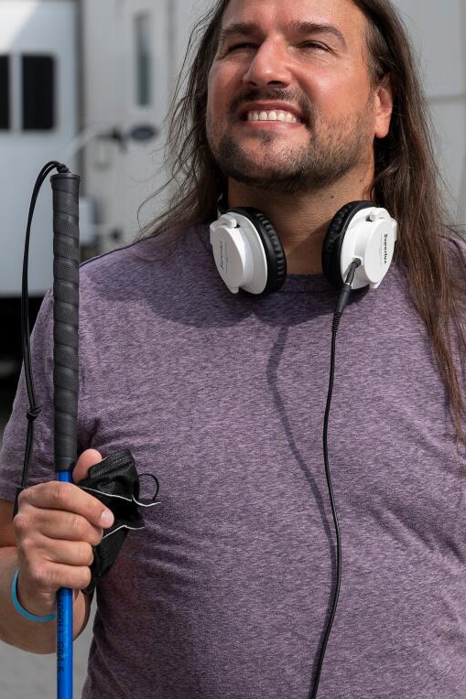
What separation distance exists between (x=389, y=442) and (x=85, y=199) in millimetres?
9291

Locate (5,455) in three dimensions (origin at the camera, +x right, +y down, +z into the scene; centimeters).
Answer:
(-25, 12, 216)

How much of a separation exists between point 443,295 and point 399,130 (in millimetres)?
278

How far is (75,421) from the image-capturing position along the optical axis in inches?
78.0

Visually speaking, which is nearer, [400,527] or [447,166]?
[400,527]

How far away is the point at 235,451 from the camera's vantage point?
199 centimetres

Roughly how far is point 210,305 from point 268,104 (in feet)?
0.73

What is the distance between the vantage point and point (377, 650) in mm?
1982

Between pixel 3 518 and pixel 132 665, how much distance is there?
258mm

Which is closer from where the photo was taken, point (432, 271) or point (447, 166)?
point (432, 271)

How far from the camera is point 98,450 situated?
6.60 ft

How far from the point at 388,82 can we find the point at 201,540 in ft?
1.99

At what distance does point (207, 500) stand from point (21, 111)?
9914mm

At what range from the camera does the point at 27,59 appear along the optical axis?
461 inches

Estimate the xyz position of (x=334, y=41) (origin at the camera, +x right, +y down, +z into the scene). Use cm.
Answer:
(11, -34, 214)

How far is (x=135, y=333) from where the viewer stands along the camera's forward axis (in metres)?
2.07

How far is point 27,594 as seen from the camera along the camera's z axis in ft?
6.49

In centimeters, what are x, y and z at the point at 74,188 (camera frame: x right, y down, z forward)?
(-16, -16, 198)

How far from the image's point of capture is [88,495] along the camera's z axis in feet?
6.23

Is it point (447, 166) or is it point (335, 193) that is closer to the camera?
point (335, 193)

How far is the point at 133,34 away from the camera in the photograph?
1085 centimetres
